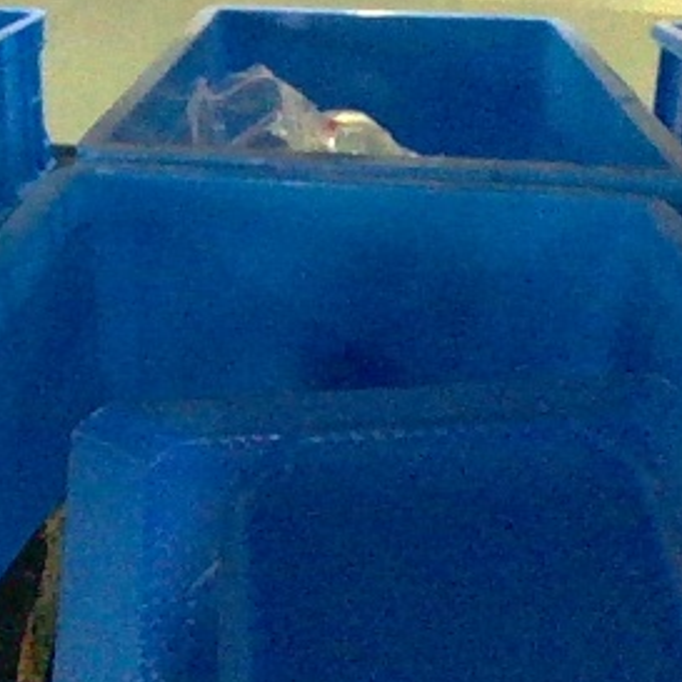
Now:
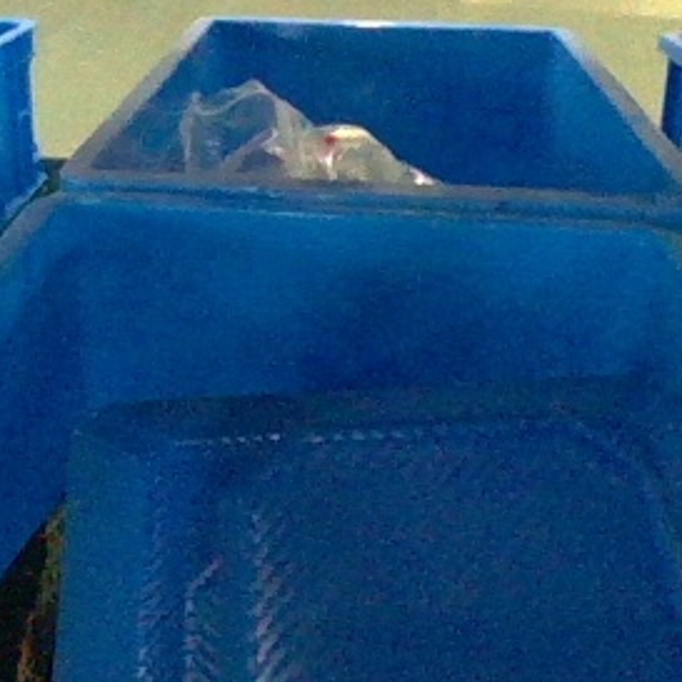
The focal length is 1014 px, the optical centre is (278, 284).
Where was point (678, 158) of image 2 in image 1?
[665, 135]
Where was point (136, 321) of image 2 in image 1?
[149, 286]
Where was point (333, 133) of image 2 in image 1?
[335, 118]
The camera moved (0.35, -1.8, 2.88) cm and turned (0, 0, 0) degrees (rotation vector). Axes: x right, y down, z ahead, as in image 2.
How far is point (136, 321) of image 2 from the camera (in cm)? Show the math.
Same point in image 1: (149, 286)
Lens distortion: small
Without the rotation = (149, 286) rotated by (0, 0, 0) degrees = (149, 286)
Parallax in y = 286 - 321 = -35 px
Pixels from centre = 286 - 284 = 2 px
Depth = (focal length · move down - pixels from centre · move ahead) / parallax = (1014 · (-1.8) - 2 · 2.88) / (-35) = (-1825.2 - 5.76) / (-35) = -1830.96 / (-35) = 52.3 cm
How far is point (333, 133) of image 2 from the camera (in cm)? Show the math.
Same point in image 1: (335, 118)
Lens distortion: small
Without the rotation = (335, 118) rotated by (0, 0, 0) degrees = (335, 118)
Parallax in y = 118 - 133 = -15 px
Pixels from centre = 118 - 284 = -166 px
Depth = (focal length · move down - pixels from centre · move ahead) / parallax = (1014 · (-1.8) - (-166) · 2.88) / (-15) = (-1825.2 - (-478.08)) / (-15) = -1347.12 / (-15) = 89.8 cm
